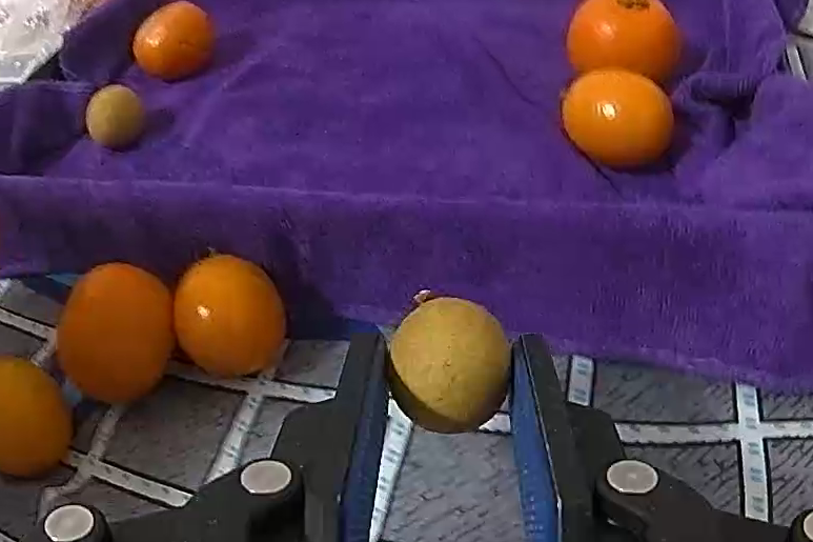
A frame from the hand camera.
Which would survive longer if the image were gradually cropped from the left: the small yellow-green fruit at (448, 364) or the smaller orange at (173, 40)?

the small yellow-green fruit

If I push the smaller orange at (173, 40) from its right side, will it move away from the centre or toward the centre of the photo?

away from the centre

If the small yellow-green fruit at (448, 364) is dragged toward the little greenish fruit at (115, 114), which side of the small yellow-green fruit at (448, 364) trails, left or right?

right

A laser rangefinder at the camera fires one pulse that strikes both the smaller orange at (173, 40) and the small yellow-green fruit at (448, 364). Does the reflection off the smaller orange at (173, 40) come back later?

yes

